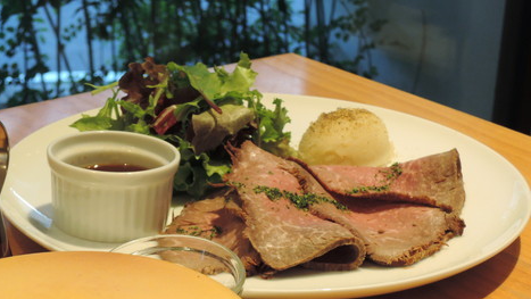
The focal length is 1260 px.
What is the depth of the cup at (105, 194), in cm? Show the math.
Opposite edges: (46, 159), (180, 159)
Actual size ~ 7.0 cm
Apparent size = 180 - 46 = 134 px
Depth = focal length * actual size / apparent size = 1260 * 7.0 / 134 = 65.8 cm
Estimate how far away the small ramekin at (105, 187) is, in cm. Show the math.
Opposite edges: (46, 159), (180, 159)
Actual size ~ 7.0 cm
Apparent size = 180 - 46 = 134 px
Depth = focal length * actual size / apparent size = 1260 * 7.0 / 134 = 65.8 cm
